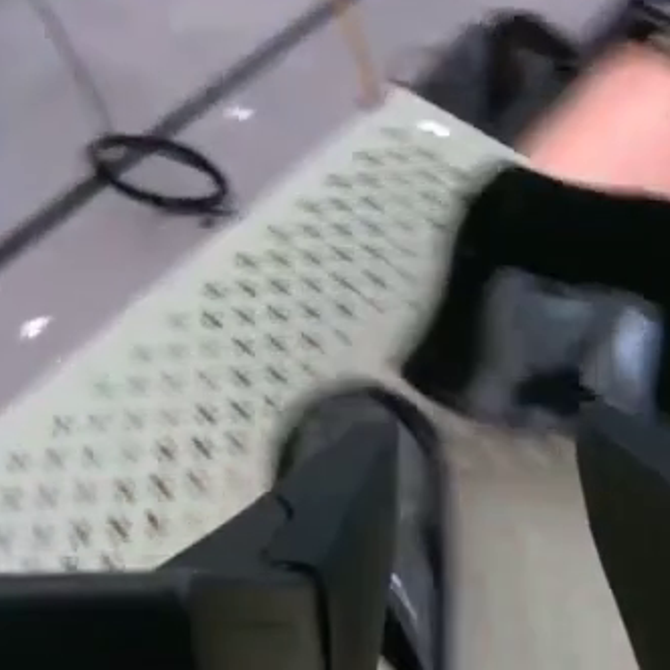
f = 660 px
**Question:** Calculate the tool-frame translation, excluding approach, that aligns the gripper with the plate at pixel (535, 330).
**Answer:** Right by 2.6 cm, down by 2.2 cm

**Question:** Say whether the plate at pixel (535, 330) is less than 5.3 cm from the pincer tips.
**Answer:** No

